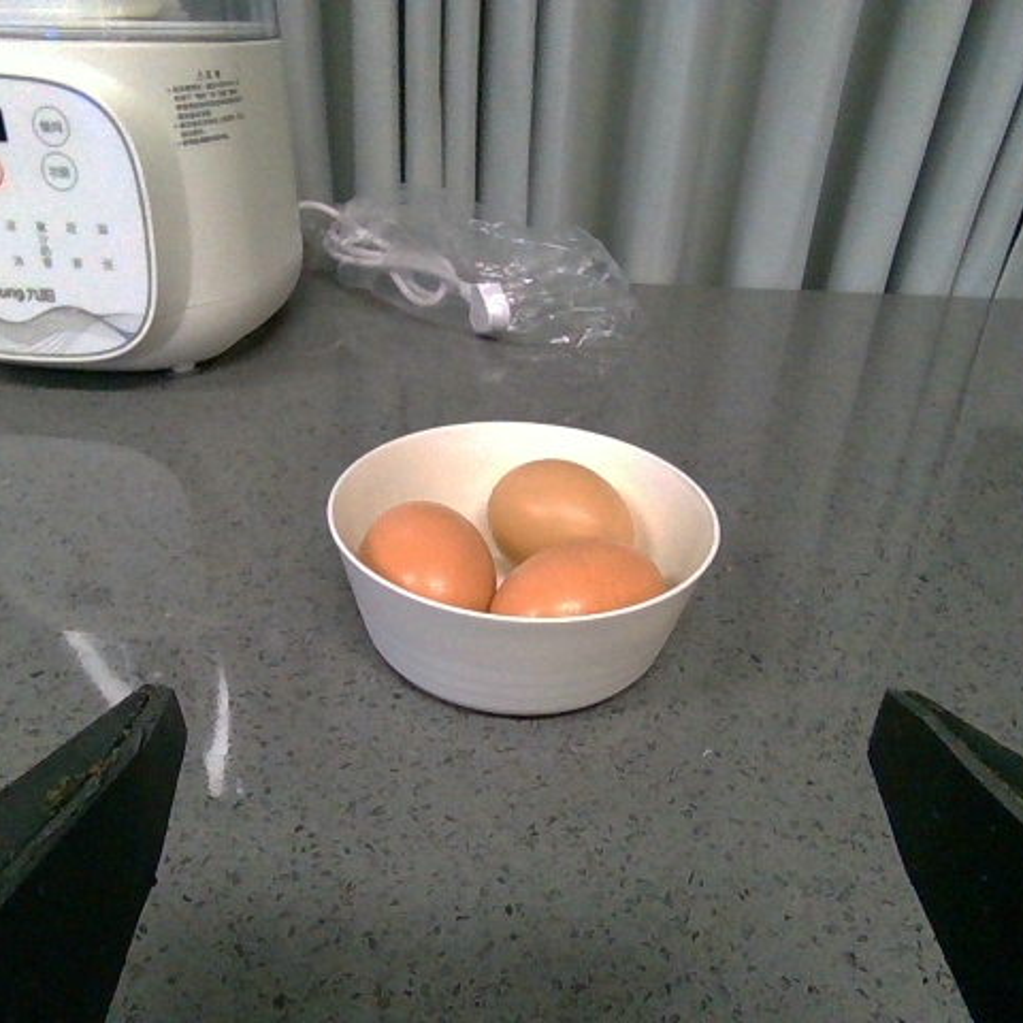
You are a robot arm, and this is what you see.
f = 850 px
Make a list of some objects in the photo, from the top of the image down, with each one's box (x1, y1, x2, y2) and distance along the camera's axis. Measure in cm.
clear plastic bag: [303, 190, 637, 345], 59.2 cm
white power cord: [298, 200, 512, 335], 59.7 cm
white bowl: [326, 422, 720, 716], 22.8 cm
brown egg: [488, 458, 635, 565], 27.9 cm
brown egg: [358, 501, 497, 612], 25.1 cm
brown egg: [490, 539, 667, 618], 23.6 cm

